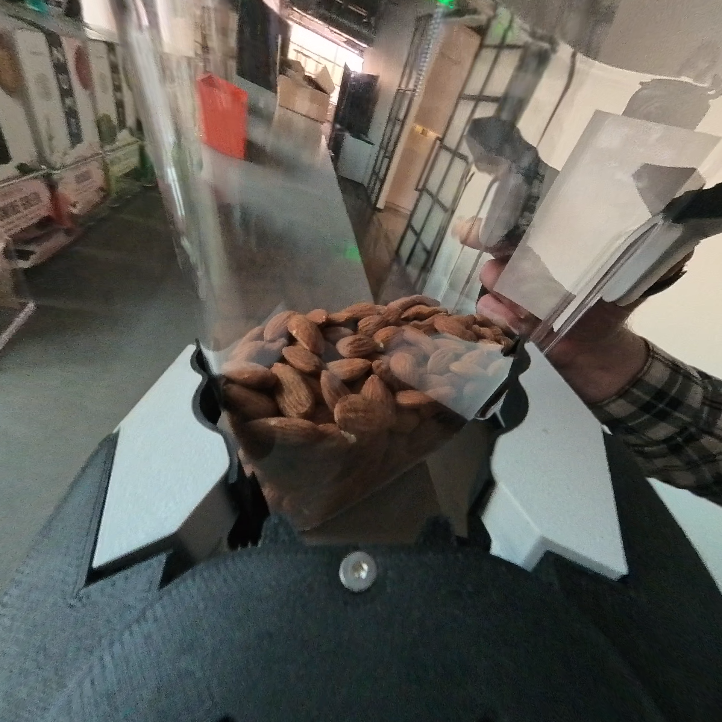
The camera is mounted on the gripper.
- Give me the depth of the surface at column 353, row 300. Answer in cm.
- 10.9 centimeters
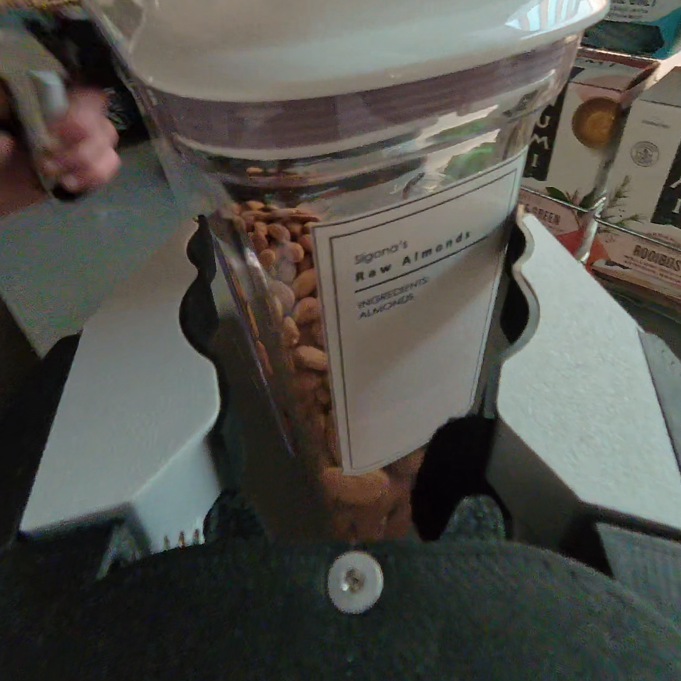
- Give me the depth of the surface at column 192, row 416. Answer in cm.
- 7.5 centimeters
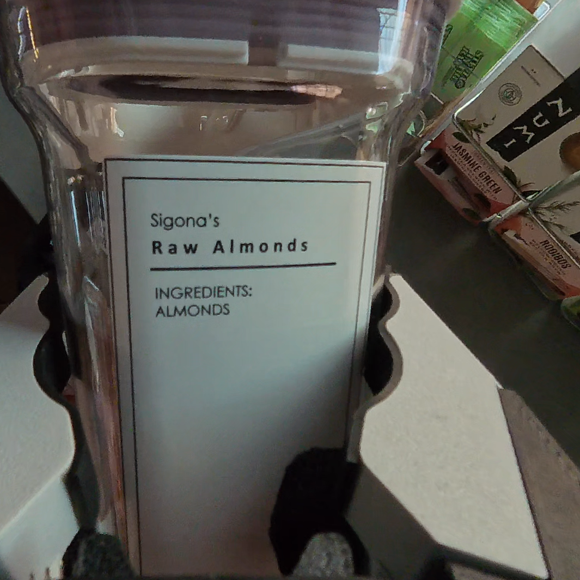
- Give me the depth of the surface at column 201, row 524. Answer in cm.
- 10.1 centimeters
